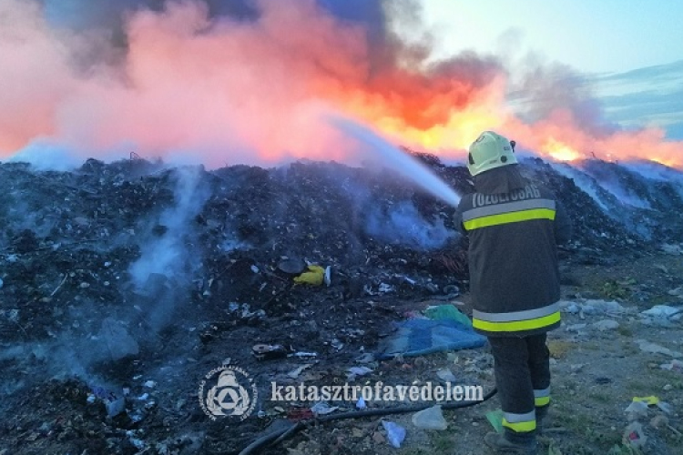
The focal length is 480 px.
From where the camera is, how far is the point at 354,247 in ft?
26.7

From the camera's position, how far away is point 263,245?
7395mm

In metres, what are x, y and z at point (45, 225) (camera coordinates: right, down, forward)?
(-3.98, -0.03, 6.49)

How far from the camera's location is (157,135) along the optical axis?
1052cm

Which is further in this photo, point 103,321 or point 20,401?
point 103,321

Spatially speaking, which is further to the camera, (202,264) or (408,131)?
(408,131)

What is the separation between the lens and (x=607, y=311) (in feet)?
21.1

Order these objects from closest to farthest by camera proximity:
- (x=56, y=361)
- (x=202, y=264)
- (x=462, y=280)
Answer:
(x=56, y=361) < (x=202, y=264) < (x=462, y=280)

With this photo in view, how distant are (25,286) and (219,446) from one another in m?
3.42

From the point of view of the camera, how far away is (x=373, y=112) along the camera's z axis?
1471 centimetres

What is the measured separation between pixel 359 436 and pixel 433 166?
358 inches

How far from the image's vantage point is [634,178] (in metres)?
16.9

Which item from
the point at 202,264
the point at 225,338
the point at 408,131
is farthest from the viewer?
the point at 408,131

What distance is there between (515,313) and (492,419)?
108 cm

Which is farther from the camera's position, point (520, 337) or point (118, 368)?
point (118, 368)

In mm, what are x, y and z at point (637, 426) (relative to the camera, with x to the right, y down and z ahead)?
(1997, 1345, 3260)

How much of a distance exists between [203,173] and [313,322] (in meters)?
3.86

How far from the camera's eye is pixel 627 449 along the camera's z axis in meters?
3.09

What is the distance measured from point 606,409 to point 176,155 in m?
8.38

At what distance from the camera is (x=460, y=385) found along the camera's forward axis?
4.18 meters

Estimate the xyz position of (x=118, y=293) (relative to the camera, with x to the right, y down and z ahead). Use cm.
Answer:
(-263, 78, 570)

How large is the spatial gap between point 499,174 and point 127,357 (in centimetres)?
406

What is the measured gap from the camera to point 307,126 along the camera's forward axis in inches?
441
